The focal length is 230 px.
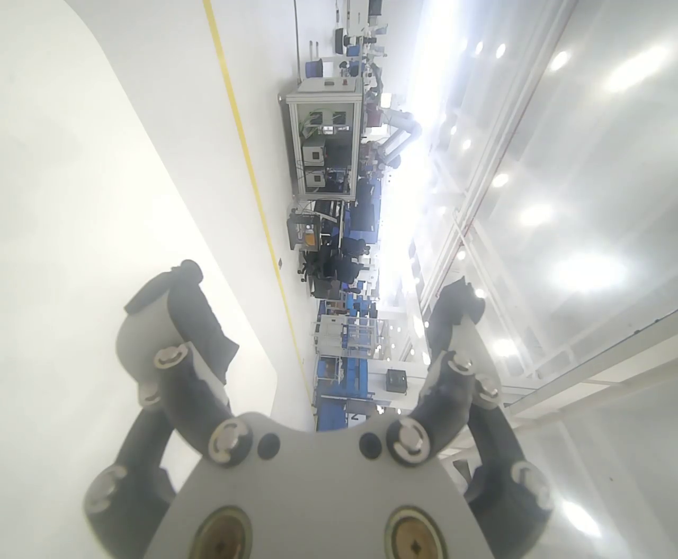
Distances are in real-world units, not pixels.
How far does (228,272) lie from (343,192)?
221.8cm

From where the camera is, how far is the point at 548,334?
12.592 feet

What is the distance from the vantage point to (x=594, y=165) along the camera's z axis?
346.0 cm

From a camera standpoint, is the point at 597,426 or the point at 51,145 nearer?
the point at 51,145

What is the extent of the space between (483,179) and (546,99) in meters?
1.53

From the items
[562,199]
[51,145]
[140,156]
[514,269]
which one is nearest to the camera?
[51,145]

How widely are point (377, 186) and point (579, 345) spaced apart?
3767mm

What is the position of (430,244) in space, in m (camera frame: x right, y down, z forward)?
(2.927, -0.930, 6.580)

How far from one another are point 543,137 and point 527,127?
51.7cm

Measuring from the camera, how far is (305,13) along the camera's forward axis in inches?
121.72

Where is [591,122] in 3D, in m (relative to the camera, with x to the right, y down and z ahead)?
(4.021, -2.353, 3.570)

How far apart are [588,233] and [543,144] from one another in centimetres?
197.4

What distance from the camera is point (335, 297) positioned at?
553.6 centimetres

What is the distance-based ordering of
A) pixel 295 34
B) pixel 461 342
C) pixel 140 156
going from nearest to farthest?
pixel 461 342 < pixel 140 156 < pixel 295 34

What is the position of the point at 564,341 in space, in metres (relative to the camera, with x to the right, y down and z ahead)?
(3.639, 0.968, 3.597)

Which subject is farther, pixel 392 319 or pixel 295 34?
pixel 392 319

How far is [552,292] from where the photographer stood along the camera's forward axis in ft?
12.68

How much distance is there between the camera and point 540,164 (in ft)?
14.16

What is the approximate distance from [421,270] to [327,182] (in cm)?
453.5

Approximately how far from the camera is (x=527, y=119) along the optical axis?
15.288 feet

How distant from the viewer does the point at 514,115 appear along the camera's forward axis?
15.514ft

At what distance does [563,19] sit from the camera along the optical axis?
396.5 centimetres
